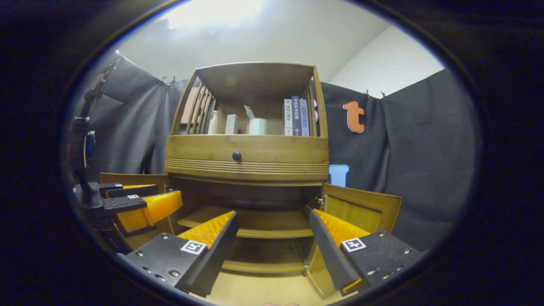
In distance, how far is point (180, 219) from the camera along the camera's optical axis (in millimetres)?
346

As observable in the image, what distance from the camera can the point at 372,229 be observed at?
0.508ft

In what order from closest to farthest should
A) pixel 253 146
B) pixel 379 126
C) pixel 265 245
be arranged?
pixel 253 146 < pixel 265 245 < pixel 379 126

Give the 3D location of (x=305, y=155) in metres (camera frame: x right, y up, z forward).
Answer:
(0.086, 0.002, 0.350)

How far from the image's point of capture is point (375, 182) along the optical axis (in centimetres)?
66.3

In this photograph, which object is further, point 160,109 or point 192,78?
point 160,109

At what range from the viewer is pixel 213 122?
53.6 cm

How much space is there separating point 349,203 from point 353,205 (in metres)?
0.01

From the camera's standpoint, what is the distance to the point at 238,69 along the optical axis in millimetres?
507

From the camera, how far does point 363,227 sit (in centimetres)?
17.9

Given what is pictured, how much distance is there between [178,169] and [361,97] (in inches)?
47.04

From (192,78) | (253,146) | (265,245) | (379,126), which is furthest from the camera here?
(379,126)

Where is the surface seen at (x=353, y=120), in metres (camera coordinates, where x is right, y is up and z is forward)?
(0.532, 0.269, 0.760)

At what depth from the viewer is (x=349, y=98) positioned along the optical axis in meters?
0.81

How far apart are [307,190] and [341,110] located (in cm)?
63.8

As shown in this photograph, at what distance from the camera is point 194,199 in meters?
0.49

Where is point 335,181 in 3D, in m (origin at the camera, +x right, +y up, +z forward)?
(0.342, -0.159, 0.682)

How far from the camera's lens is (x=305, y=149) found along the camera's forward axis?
353 millimetres

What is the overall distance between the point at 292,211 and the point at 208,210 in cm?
38.8

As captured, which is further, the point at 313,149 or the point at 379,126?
the point at 379,126

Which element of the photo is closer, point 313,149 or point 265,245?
point 313,149

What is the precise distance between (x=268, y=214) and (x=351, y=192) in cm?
41.8

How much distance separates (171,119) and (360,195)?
3.299 ft
